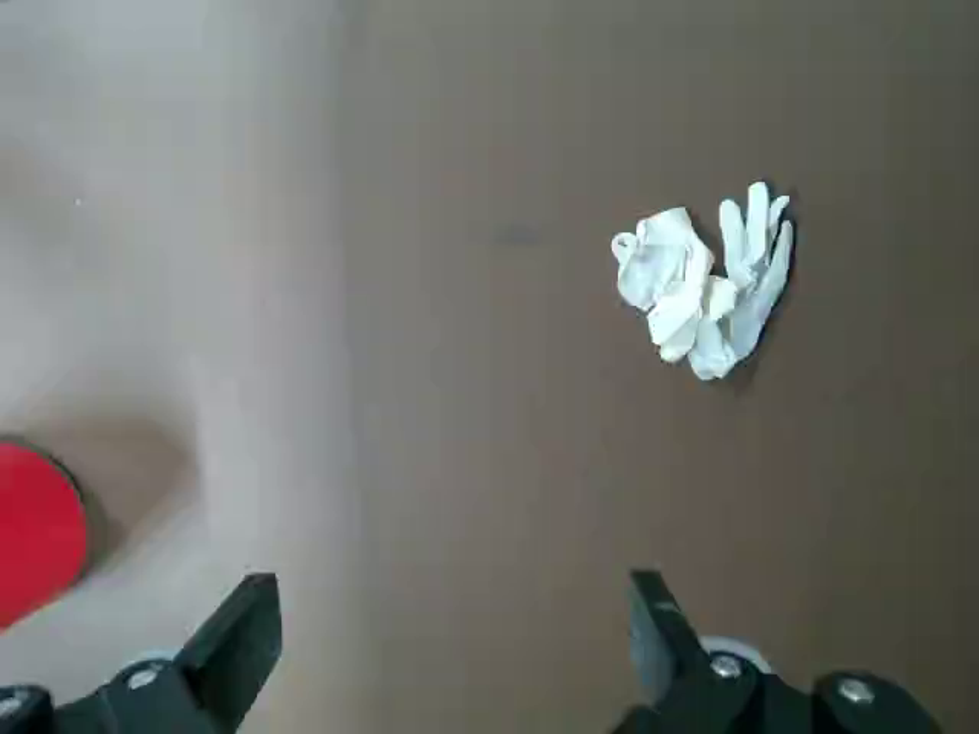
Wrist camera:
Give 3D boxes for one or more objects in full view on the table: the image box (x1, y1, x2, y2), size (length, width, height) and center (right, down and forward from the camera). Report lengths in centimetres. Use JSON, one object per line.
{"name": "white glove", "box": [612, 182, 792, 381], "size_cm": [17.0, 16.5, 3.3], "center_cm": [21.9, -7.8, 56.5]}

